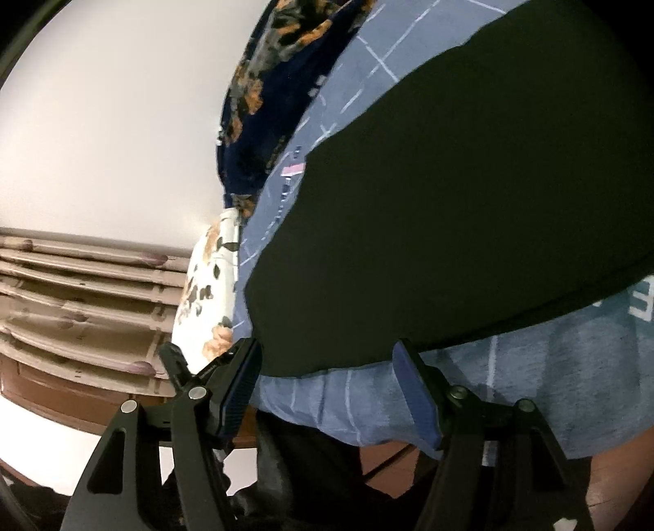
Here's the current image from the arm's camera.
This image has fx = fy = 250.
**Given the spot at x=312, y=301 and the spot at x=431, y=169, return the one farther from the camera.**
the spot at x=312, y=301

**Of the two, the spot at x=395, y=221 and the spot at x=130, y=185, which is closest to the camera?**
the spot at x=395, y=221

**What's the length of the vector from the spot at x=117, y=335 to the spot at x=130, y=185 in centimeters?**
about 69.0 centimetres

